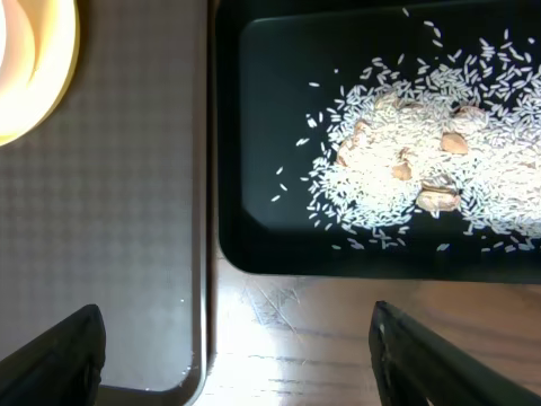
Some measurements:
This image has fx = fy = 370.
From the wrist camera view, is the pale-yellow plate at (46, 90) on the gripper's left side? Yes.
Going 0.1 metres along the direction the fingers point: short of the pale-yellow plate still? Yes.
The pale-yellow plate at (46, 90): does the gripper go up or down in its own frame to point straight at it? Up.
